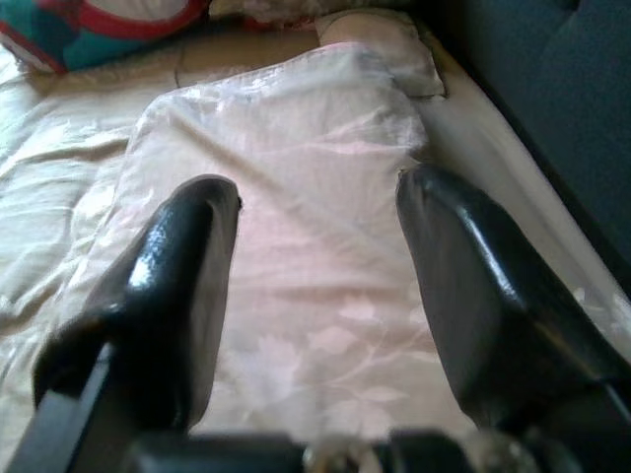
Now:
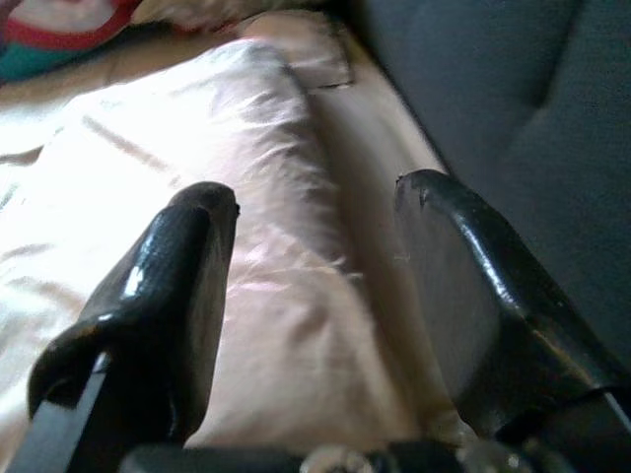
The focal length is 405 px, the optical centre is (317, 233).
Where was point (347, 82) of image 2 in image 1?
[442, 93]
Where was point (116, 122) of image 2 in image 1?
[211, 130]
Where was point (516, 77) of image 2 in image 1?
out of view
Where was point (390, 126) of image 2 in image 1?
[495, 148]
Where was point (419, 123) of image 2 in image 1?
[534, 148]
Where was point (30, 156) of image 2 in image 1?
[100, 151]
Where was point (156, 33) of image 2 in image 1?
[226, 24]
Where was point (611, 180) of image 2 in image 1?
out of view
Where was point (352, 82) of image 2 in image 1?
[446, 94]
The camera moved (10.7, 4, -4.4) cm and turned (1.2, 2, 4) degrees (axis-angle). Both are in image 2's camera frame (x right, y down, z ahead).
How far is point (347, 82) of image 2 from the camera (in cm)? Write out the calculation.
In image 1: (442, 93)
Lens distortion: small
With the camera's turn undone = (442, 93) rotated by (-1.2, -2, -4) degrees = (416, 96)
Shift in x = 416 - 347 = 69 px
Pixels from centre = 416 - 317 = 99 px
Depth = (focal length · move right - pixels from centre · move ahead) / shift = (405 · 10.7 - 99 · (-4.4)) / 69 = (4333.5 - (-435.6)) / 69 = 4769.1 / 69 = 69.1 cm
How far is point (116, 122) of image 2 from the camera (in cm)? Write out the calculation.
In image 1: (211, 130)
Lens distortion: small
With the camera's turn undone = (211, 130) rotated by (-1.2, -2, -4) degrees = (190, 146)
Shift in x = 190 - 116 = 74 px
Pixels from centre = 190 - 317 = -127 px
Depth = (focal length · move right - pixels from centre · move ahead) / shift = (405 · 10.7 - (-127) · (-4.4)) / 74 = (4333.5 - 558.8) / 74 = 3774.7 / 74 = 51.0 cm
